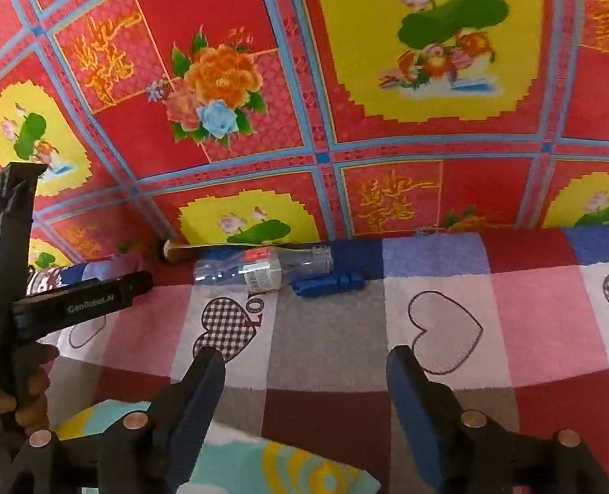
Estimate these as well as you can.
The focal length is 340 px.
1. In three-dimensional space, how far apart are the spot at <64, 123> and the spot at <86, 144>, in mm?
Somewhere around 25 mm.
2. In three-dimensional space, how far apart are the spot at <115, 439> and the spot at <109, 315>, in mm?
Somewhere around 242 mm.
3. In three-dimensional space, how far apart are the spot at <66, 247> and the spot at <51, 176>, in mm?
Somewhere around 112 mm.
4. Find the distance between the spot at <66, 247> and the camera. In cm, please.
Looks like 31.3 cm.
